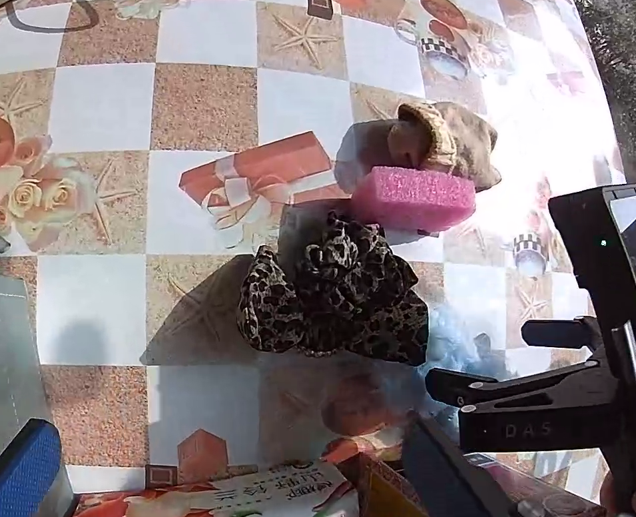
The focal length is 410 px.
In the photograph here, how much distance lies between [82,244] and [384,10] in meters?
0.290

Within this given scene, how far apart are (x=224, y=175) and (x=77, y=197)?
3.45 inches

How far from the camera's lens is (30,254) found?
191 millimetres

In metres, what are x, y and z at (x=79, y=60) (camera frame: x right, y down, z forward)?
(-0.144, -0.135, 0.210)

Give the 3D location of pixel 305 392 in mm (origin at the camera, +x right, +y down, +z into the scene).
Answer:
(-6, 80, 238)

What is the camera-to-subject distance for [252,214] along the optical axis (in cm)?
23.8

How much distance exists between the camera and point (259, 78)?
24.9 cm

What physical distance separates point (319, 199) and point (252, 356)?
4.08 inches

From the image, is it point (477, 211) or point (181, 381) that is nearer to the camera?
point (181, 381)

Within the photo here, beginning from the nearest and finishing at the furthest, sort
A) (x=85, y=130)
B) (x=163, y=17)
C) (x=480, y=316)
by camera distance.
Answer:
(x=85, y=130) < (x=163, y=17) < (x=480, y=316)

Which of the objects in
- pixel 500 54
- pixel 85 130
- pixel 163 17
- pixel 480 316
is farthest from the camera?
pixel 500 54

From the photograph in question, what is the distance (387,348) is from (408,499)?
0.082 m

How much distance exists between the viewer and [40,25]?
0.201 meters

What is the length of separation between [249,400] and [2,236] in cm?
17.8

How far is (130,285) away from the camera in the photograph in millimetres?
210

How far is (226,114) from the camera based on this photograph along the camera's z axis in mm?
240

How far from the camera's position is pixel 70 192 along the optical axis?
203 millimetres

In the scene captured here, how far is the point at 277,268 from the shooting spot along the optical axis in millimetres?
212

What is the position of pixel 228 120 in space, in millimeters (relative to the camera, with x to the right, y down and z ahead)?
(-52, -86, 240)

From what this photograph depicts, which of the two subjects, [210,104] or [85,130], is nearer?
[85,130]

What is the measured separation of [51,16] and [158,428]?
287 mm

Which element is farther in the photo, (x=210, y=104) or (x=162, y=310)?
(x=210, y=104)

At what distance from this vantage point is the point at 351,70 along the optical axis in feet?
0.899
